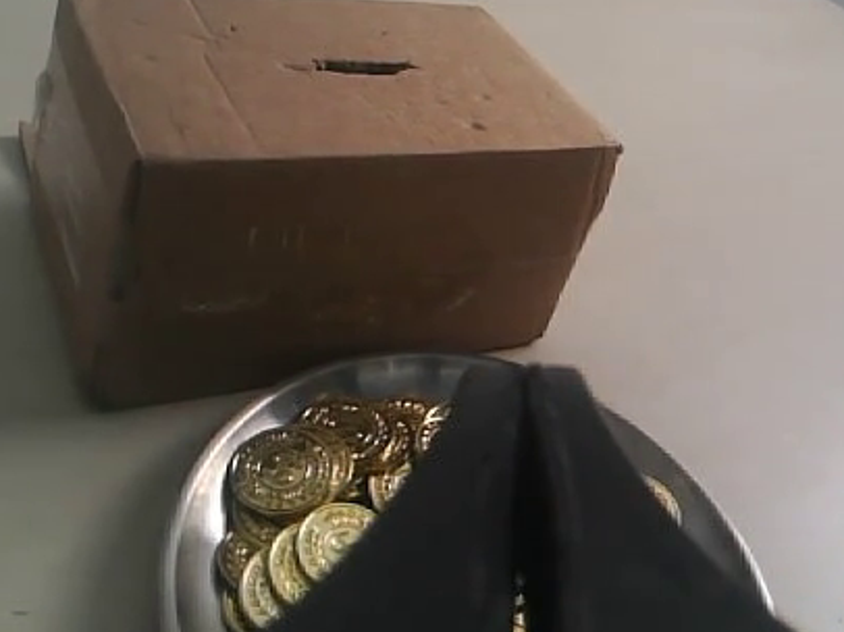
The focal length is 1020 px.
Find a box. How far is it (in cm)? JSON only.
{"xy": [283, 183], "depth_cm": 33.8}
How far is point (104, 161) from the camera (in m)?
0.33
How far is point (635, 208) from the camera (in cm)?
59.1
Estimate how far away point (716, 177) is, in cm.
65.7
